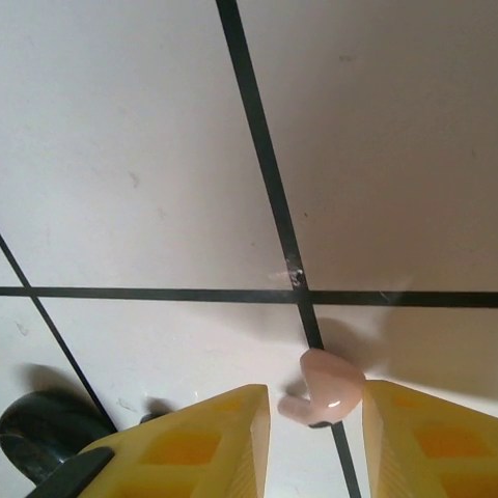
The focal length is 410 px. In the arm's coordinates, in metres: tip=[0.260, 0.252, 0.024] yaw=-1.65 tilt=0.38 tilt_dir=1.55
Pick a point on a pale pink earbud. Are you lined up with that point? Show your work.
Pale pink earbud: pixel (334, 383)
Spot straight below the gripper: (323, 386)
Error right in the picture ≈ 0.003 m
Error up in the picture ≈ 0.001 m
Picture right, in the arm's axes = (cos(yaw), sin(yaw)) = (cos(-1.65), sin(-1.65)) = (-0.079, -0.997)
Picture up, in the arm's axes = (-sin(yaw), cos(yaw)) = (0.997, -0.079)
Move = error right × picture right + error up × picture up = 0.003 × (-0.079, -0.997) + 0.001 × (0.997, -0.079) = (0.001, -0.003) m
New position = tip + move = (0.260, 0.252) + (0.001, -0.003) = (0.261, 0.249) m
Length of the move = √(0.001² + (-0.003)²) = 0.003 m
Lined up (within 0.02 m)? 0.003 < 0.02, so yes
